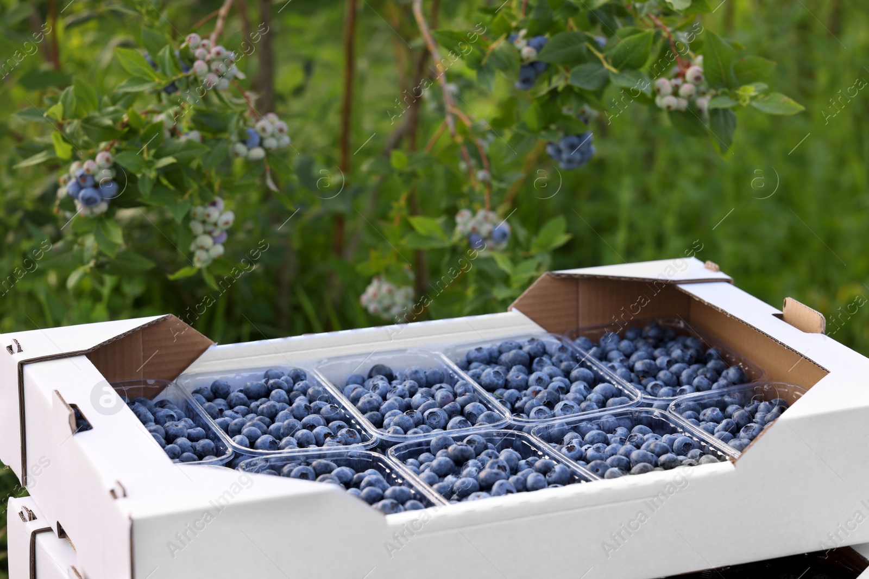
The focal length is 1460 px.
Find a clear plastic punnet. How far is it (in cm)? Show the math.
Location: (347, 478)
Edges: (246, 459), (442, 499)
Span in pixels = sqrt((442 - 246)^2 + (499 - 459)^2) = 200 px
Real span ≈ 13.9 cm
Depth = focal length * real span / span in pixels = 1460 * 13.9 / 200 = 101.5 cm
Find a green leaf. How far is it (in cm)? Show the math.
Location: (717, 62)
Edges: (710, 30), (722, 86)
Span in pixels = sqrt((722 - 710)^2 + (86 - 30)^2) = 57 px
Real span ≈ 5.1 cm
Depth = focal length * real span / span in pixels = 1460 * 5.1 / 57 = 130.6 cm
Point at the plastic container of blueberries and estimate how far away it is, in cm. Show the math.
Location: (635, 416)
Edges: (534, 428), (736, 452)
Span in pixels = sqrt((736 - 534)^2 + (452 - 428)^2) = 203 px
Real span ≈ 15.2 cm
Depth = focal length * real span / span in pixels = 1460 * 15.2 / 203 = 109.3 cm
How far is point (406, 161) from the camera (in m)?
1.558
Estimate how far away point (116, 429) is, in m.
0.982
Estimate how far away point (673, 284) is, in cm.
124.7
